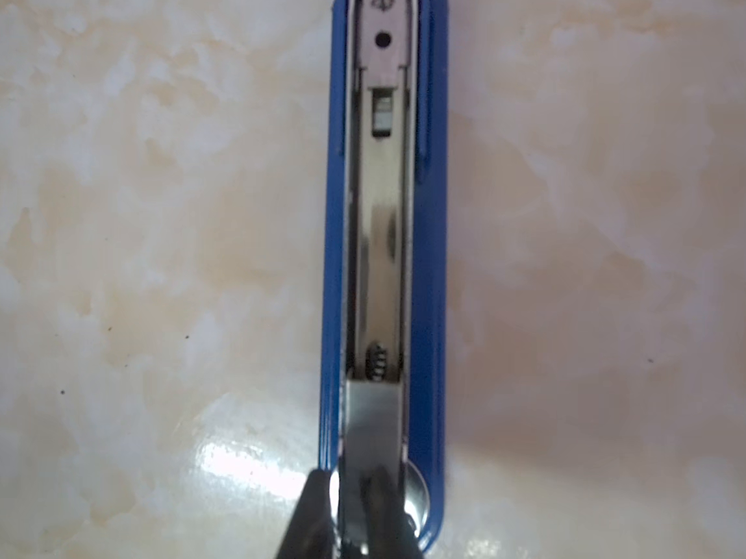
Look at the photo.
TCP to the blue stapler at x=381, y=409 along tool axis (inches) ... 0.4
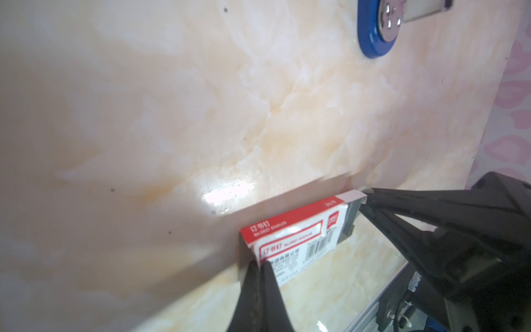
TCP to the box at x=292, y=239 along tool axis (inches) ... 0.4
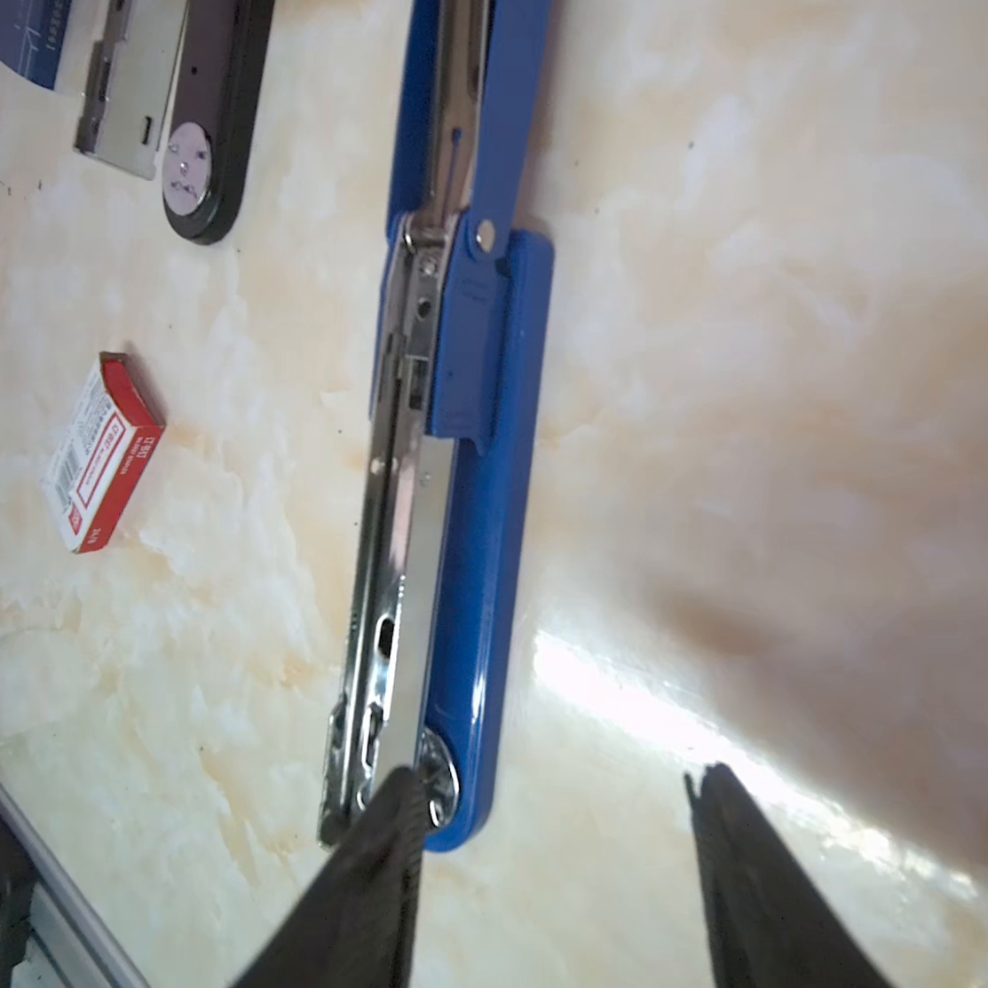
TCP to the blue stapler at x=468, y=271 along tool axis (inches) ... 2.8
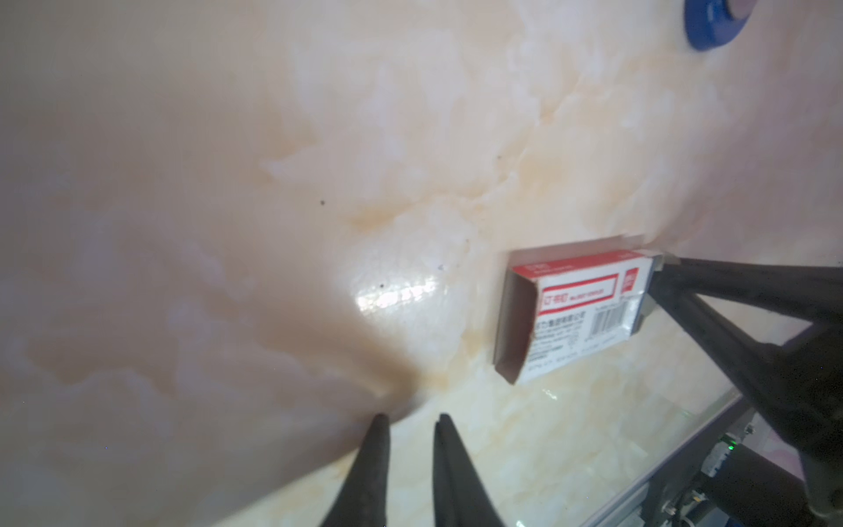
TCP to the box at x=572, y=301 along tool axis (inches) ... 1.1
